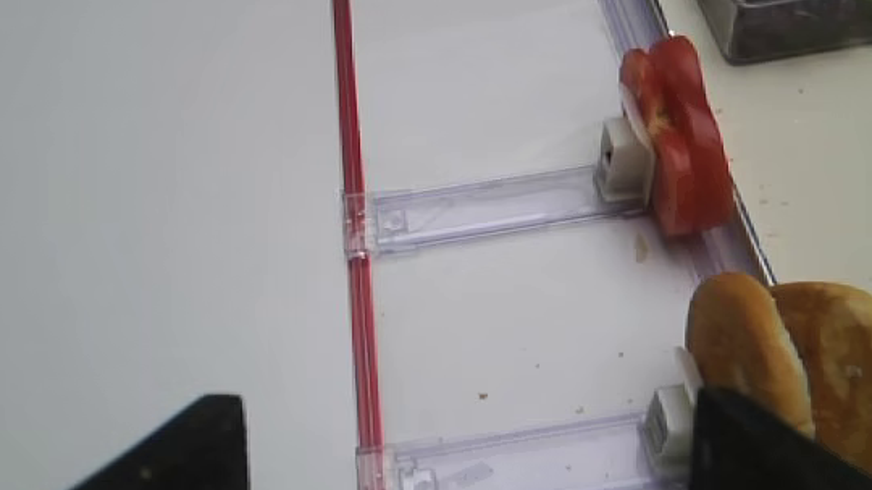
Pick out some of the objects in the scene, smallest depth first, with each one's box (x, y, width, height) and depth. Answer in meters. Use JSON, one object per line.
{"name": "bread bun", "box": [686, 273, 128, 165], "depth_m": 0.270}
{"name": "red tomato slice", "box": [649, 37, 86, 193], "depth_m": 0.356}

